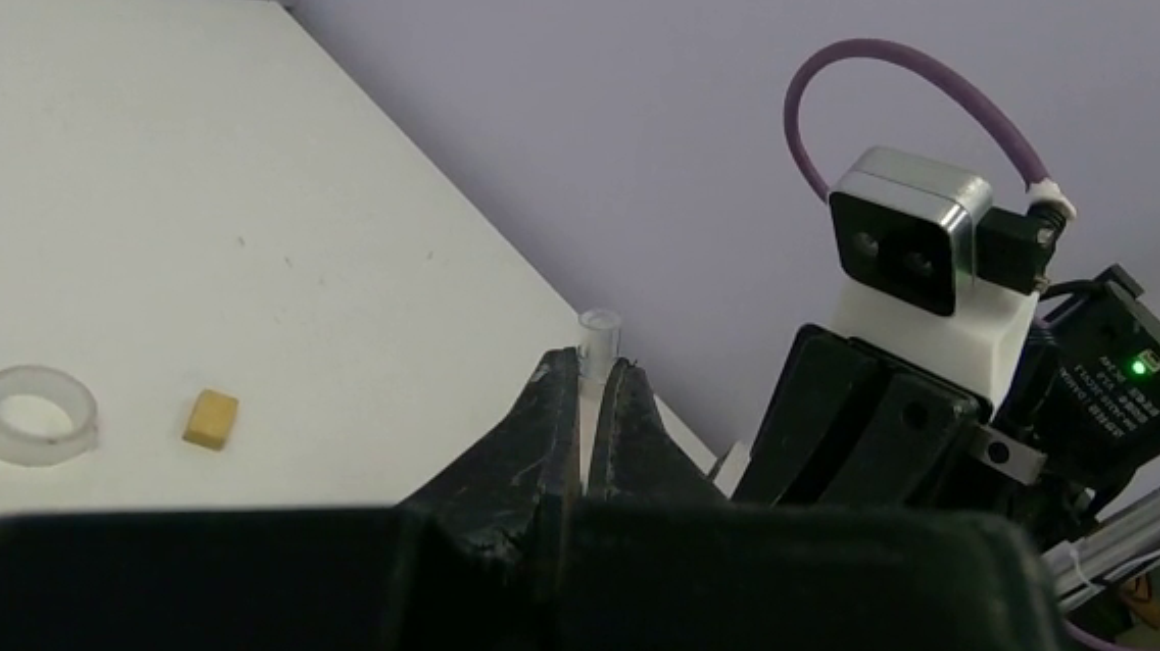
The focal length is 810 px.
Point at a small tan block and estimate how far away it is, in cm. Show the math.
Pixel: (213, 415)
Edges: (202, 446), (220, 394)
Size in pixels = √((220 − 202)² + (446 − 394)²) = 55 px
Real size ≈ 3.3 cm
Depth = focal length × real size / size in pixels = 810 × 3.3 / 55 = 48.6 cm
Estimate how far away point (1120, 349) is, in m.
0.267
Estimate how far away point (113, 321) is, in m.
0.487
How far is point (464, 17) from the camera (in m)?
0.846
